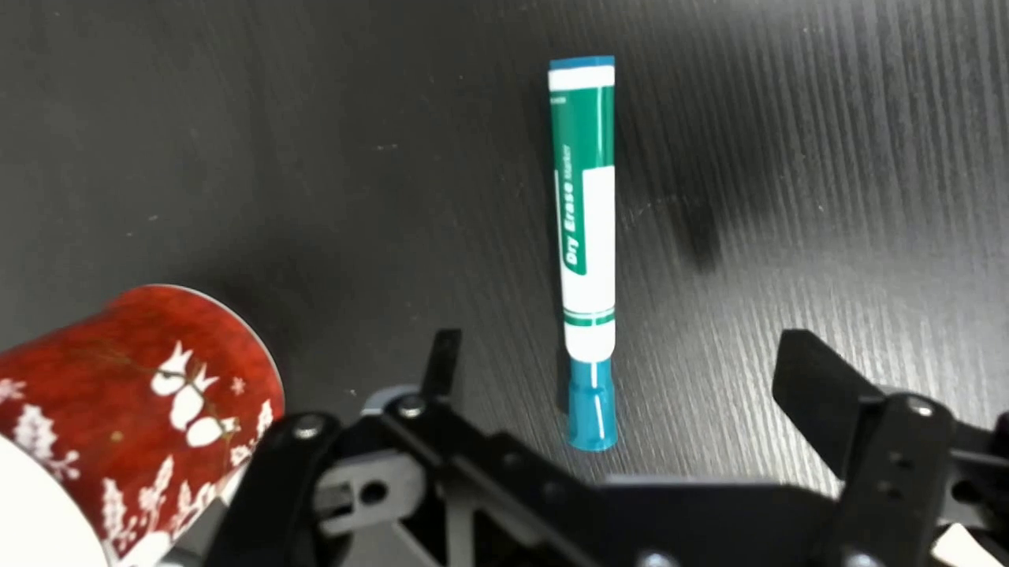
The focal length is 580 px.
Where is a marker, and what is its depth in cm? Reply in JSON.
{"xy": [590, 236], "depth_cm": 18.3}
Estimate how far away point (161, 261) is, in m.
0.231
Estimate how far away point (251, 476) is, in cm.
9.4
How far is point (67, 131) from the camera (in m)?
0.218
